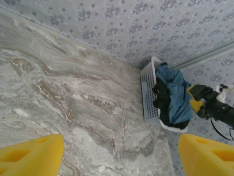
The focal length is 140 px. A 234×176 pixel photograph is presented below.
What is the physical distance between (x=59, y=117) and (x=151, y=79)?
42.4 centimetres

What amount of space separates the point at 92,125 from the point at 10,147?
392 millimetres

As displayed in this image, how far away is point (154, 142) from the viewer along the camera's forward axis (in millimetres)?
662

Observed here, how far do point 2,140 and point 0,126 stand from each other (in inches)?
1.10

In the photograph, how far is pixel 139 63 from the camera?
762 millimetres

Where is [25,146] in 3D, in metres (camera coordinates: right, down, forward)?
(-0.048, 0.030, 0.073)

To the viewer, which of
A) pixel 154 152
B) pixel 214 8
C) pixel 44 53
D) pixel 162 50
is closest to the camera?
pixel 44 53

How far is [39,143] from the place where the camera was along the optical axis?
7.6 cm

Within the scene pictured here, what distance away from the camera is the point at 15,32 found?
37.3cm

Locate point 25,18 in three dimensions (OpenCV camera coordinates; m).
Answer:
(-0.267, -0.198, 0.405)

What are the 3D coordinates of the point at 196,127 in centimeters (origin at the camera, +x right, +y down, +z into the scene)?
(39.3, 19.6, 72.2)

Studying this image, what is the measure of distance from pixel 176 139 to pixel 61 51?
0.690 m

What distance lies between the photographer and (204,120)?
70.2 cm

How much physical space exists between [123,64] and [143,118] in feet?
0.875

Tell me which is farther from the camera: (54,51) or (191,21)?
(191,21)

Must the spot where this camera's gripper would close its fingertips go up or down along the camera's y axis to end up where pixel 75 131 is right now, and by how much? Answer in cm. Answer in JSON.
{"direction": "down", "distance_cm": 8.8}

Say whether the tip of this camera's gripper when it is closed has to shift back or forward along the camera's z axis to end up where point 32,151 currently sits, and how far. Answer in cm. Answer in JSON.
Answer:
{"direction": "back", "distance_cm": 2.5}

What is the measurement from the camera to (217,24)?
21.65 inches

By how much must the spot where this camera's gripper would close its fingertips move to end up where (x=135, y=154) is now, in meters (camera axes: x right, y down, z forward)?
(0.063, 0.219, 0.455)

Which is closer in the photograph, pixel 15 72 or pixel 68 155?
pixel 15 72

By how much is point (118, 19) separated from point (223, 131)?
2.157ft

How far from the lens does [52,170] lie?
0.080 meters

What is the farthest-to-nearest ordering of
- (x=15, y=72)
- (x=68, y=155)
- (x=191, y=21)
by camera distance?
(x=191, y=21) > (x=68, y=155) > (x=15, y=72)

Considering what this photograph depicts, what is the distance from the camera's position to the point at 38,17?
426 millimetres

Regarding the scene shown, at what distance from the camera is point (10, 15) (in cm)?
37.7

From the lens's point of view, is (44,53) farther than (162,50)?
No

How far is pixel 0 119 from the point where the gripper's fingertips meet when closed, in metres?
0.322
